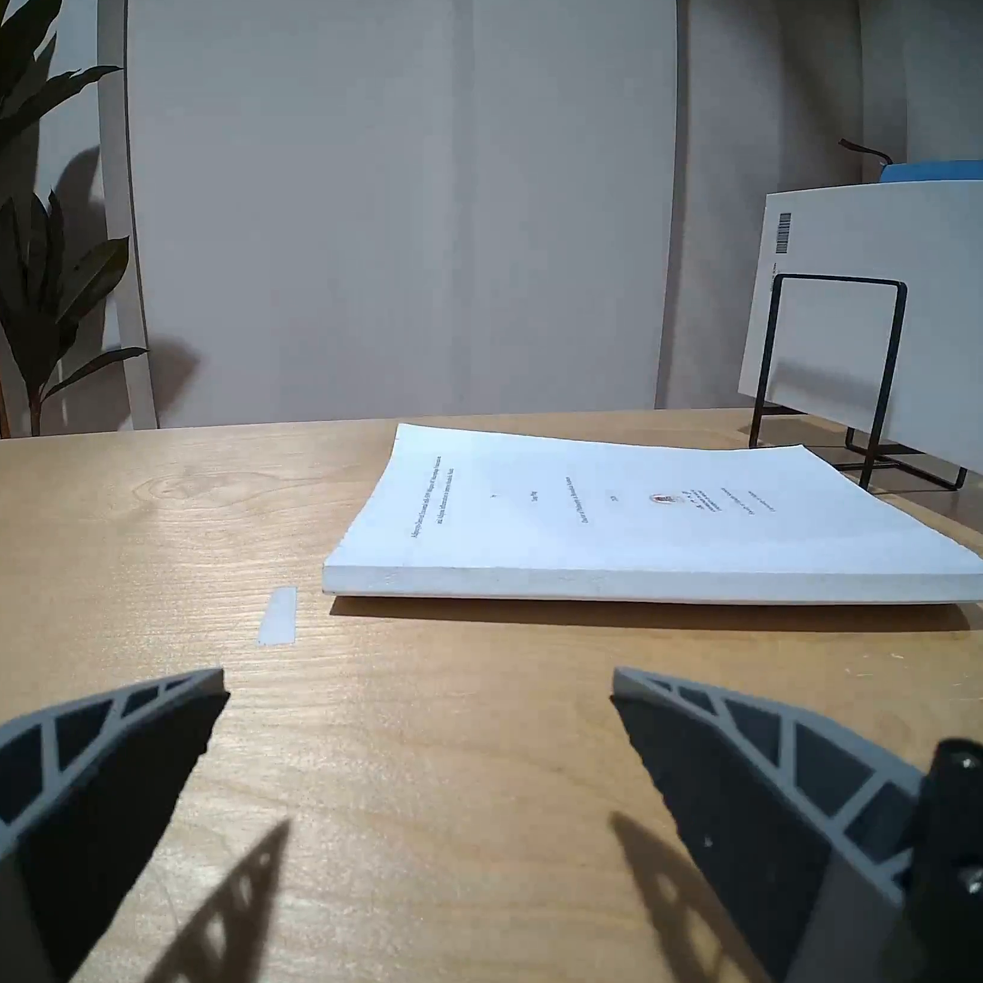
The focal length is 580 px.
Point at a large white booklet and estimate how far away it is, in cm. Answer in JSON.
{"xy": [471, 511], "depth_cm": 30.1}
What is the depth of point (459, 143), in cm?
131.1
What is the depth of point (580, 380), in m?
1.431
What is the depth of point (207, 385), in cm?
148.1
